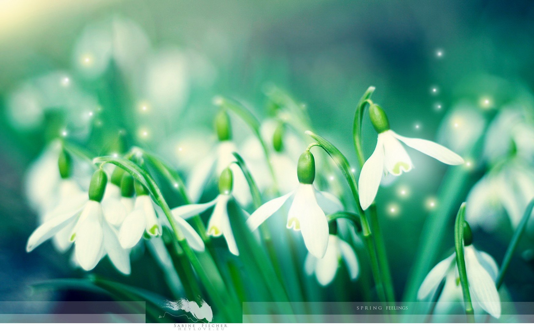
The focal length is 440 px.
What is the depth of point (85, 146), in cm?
14.2
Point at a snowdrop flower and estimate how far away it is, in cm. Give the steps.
Location: (303, 208)
Opposite edges: (301, 155), (311, 254)
Span in the image = √((311 - 301)² + (254 - 155)²) = 100 px
Physical span ≈ 2.7 cm
Depth = focal length · physical span / span in the image = 440 · 2.7 / 100 = 11.9 cm
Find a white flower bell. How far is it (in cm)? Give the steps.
Location: (85, 229)
Opposite edges: (58, 206), (130, 268)
Span in the image = √((130 - 58)² + (268 - 206)²) = 95 px
Physical span ≈ 2.6 cm
Depth = focal length · physical span / span in the image = 440 · 2.6 / 95 = 12.0 cm
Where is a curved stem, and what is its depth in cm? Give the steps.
Location: (360, 211)
Opposite edges: (309, 131), (384, 301)
Span in the image = √((384 - 309)² + (301 - 131)²) = 186 px
Physical span ≈ 5.3 cm
Depth = focal length · physical span / span in the image = 440 · 5.3 / 186 = 12.5 cm
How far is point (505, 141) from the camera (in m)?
0.133
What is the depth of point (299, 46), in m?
0.139
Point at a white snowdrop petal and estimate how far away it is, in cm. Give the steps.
Location: (371, 175)
Opposite edges: (362, 208), (382, 133)
Span in the image = √((382 - 362)² + (208 - 133)²) = 78 px
Physical span ≈ 2.1 cm
Depth = focal length · physical span / span in the image = 440 · 2.1 / 78 = 11.8 cm
